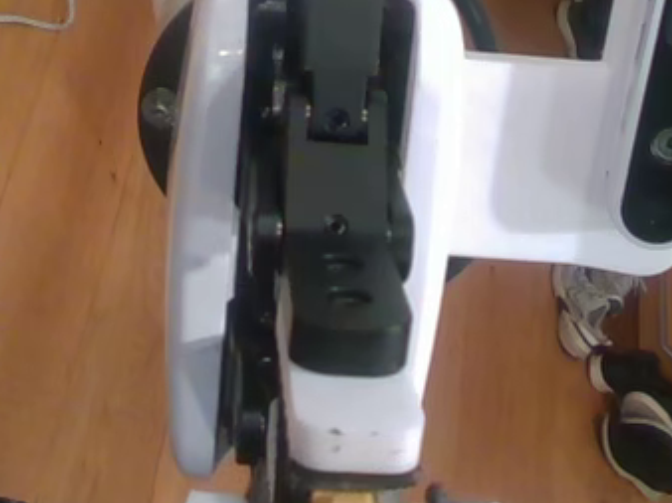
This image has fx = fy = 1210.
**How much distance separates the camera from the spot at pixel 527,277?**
I'd estimate 285.6 cm.

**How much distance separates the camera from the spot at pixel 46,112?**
I'd estimate 186.2 cm.

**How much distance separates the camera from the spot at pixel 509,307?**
I'd estimate 275.7 cm.

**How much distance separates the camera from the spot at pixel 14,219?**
I'd estimate 175.5 cm.

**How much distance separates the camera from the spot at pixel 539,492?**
I'd estimate 265.3 cm.

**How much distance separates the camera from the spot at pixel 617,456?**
I'd estimate 291.7 cm.

